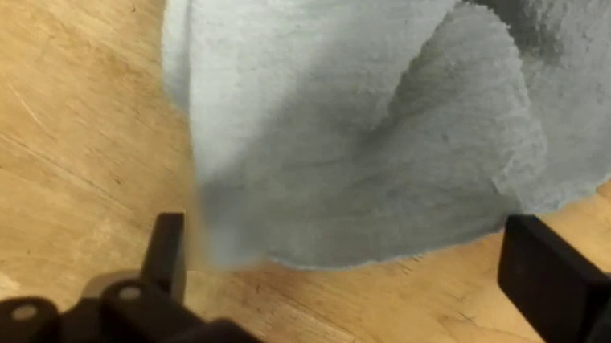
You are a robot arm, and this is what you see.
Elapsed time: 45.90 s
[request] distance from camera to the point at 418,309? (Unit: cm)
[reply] 37
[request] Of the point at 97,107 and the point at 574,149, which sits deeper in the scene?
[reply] point at 97,107
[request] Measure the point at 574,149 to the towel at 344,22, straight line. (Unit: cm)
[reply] 7
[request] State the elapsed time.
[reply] 45.90 s
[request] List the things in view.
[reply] Grey cloth, wooden surface, black gripper fingers
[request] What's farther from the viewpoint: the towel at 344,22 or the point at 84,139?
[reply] point at 84,139
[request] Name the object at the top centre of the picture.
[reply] A grey cloth
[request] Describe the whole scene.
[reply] A crumpled grey cloth lies on a light brown wooden surface with some scratches and marks. Black gripper parts show at the lower left and lower right, on either side of the cloth's near edge.
